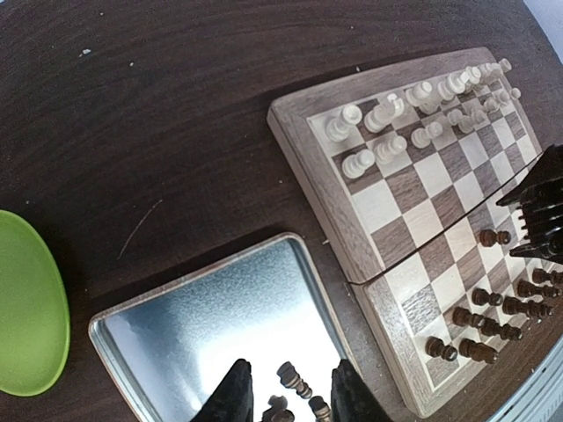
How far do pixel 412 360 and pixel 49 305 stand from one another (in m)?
0.282

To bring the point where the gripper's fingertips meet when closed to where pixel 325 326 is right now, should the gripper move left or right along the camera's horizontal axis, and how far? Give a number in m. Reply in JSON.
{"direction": "right", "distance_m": 0.026}

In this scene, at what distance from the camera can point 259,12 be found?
0.232 meters

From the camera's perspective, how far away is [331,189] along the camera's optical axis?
199 millimetres

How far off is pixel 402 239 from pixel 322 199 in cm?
6.7

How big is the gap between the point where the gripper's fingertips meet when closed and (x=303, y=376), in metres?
0.131

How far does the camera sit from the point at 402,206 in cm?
20.8

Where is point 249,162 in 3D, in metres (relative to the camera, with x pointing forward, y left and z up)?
(0.215, 0.030, 0.042)

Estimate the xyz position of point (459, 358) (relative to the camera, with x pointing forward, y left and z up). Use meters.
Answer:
(0.209, -0.147, -0.120)

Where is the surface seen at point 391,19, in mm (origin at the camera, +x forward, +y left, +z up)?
(262, -111, 218)

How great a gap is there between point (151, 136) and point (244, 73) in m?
0.091

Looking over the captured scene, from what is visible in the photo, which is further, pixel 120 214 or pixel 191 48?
pixel 191 48

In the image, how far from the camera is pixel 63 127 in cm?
18.8

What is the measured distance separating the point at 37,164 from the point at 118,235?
10.1 centimetres

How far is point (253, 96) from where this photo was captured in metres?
0.222

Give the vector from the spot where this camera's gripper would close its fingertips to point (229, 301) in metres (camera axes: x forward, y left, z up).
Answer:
(0.108, 0.043, -0.005)

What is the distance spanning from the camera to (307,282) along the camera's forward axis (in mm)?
213

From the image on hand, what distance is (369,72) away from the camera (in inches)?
8.54

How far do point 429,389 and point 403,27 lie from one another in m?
0.358

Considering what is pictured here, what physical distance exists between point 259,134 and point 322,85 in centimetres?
6.1

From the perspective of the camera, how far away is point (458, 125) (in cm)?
23.0

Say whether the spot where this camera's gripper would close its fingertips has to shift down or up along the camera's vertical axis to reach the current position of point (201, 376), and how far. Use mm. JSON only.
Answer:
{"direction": "down", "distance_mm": 63}

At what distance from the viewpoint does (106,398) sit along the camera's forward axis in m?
0.174

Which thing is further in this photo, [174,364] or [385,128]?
[385,128]

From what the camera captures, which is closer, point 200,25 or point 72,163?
point 72,163
